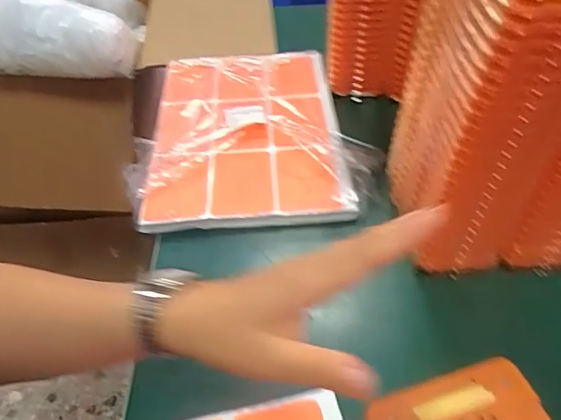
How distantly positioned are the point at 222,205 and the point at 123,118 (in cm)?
30.5

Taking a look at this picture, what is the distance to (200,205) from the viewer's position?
55.1 centimetres

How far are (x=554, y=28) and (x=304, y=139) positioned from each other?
35.2cm

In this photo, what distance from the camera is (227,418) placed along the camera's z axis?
1.317 feet

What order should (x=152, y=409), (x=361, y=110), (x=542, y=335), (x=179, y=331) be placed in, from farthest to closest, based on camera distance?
(x=361, y=110) → (x=542, y=335) → (x=152, y=409) → (x=179, y=331)

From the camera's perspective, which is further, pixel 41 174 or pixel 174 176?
pixel 41 174

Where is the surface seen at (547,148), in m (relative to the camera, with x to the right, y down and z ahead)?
(0.198, -0.046, 0.380)

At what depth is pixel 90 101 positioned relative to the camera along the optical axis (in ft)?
2.50

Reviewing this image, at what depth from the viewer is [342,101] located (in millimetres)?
733

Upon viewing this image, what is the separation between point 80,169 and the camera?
80.9 cm

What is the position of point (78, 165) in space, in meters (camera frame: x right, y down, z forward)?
(-0.319, -0.070, 0.807)

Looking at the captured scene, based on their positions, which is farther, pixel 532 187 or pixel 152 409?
pixel 152 409

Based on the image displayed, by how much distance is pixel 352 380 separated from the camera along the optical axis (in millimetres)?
249

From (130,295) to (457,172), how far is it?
261 millimetres

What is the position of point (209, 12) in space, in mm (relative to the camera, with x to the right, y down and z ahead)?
(-150, -421, 1088)

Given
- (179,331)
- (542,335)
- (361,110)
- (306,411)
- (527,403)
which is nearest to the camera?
(179,331)

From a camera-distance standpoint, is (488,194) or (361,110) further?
(361,110)

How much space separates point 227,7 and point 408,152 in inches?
27.34

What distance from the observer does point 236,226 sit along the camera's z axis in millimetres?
556

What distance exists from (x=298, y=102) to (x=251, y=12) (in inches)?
17.36

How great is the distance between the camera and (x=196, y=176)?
22.87 inches

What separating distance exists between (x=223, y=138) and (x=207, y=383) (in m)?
0.29

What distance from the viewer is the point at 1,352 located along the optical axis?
36.6 centimetres
